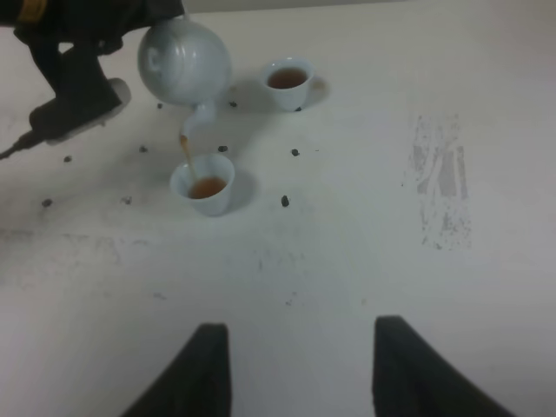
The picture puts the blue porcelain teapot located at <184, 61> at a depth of 40.6 cm.
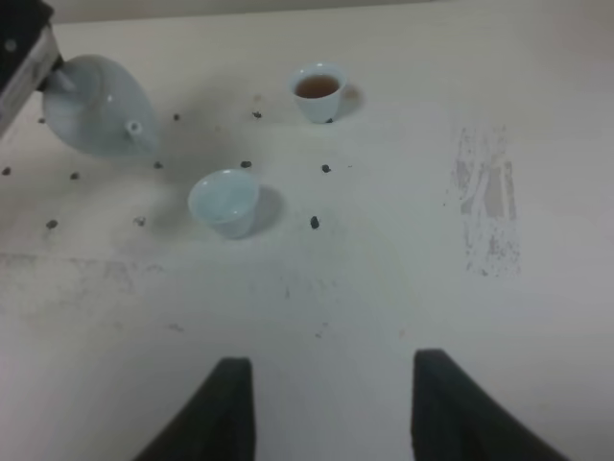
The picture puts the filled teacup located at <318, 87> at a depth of 56.6 cm.
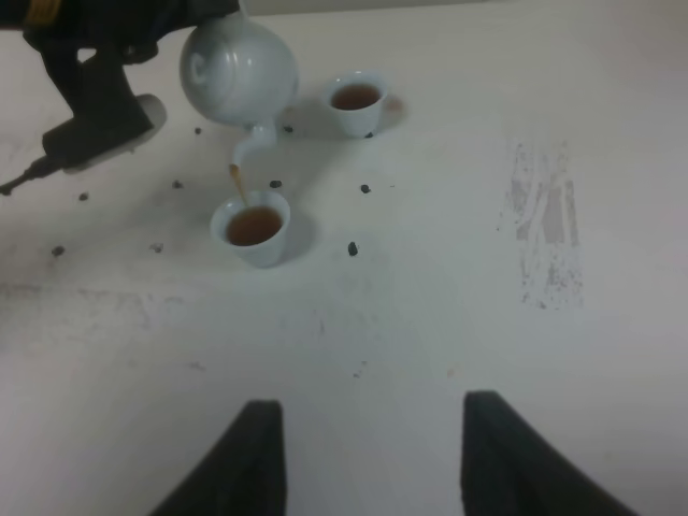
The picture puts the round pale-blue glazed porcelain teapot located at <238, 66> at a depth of 41.4 cm.
